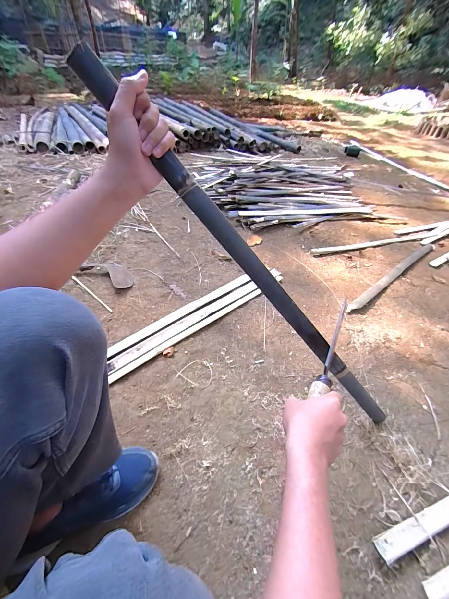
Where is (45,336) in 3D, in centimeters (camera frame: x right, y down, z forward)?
(-16.1, 3.4, 23.2)

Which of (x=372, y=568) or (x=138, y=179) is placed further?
(x=372, y=568)

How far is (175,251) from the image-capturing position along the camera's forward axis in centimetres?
122.0

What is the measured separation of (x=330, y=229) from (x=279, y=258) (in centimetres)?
44.9

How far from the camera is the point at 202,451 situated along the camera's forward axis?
0.601 m

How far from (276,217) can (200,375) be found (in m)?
1.046

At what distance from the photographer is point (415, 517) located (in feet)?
1.687

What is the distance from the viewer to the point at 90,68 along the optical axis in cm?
30.2

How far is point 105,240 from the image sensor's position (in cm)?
124.3

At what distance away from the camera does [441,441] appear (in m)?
0.658

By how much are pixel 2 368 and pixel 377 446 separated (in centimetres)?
75.5

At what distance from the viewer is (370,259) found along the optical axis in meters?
1.326

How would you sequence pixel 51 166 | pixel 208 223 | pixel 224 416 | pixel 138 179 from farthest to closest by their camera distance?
pixel 51 166 → pixel 224 416 → pixel 208 223 → pixel 138 179

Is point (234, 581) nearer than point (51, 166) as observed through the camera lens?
Yes

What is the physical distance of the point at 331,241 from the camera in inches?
55.58

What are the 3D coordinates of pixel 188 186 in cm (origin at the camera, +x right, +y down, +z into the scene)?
(-5.1, -16.2, 36.8)

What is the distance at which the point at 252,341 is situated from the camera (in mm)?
862

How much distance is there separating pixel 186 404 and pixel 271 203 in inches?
49.78

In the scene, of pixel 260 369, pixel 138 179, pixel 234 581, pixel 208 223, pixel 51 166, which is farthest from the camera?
pixel 51 166

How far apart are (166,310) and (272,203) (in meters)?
0.995

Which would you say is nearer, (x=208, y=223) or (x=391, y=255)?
(x=208, y=223)

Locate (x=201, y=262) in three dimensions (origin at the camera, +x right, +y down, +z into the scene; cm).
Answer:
(-10.4, -16.8, 117.4)

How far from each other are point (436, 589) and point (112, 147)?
2.771 feet
